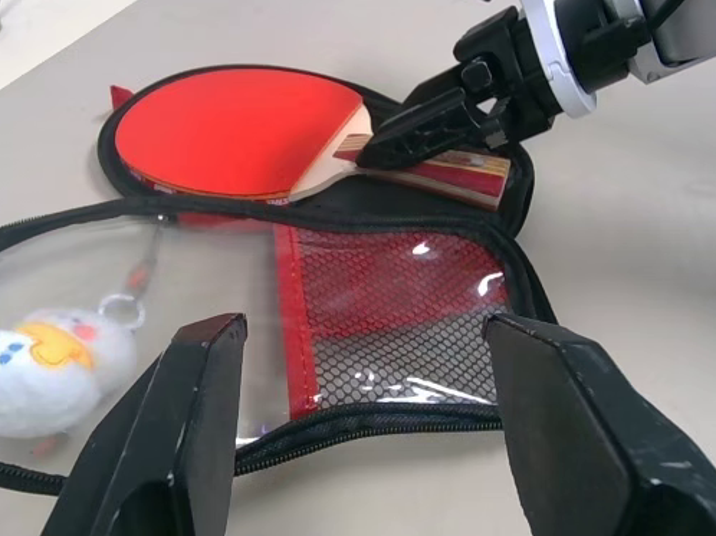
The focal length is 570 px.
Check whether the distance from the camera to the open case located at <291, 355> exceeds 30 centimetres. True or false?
False
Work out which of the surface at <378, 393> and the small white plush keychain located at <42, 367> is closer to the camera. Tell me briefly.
Should be the small white plush keychain located at <42, 367>.
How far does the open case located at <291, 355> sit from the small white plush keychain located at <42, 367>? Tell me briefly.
~9.1 centimetres
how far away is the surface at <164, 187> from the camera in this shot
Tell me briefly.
The camera is 32.3 centimetres from the surface at <164, 187>.
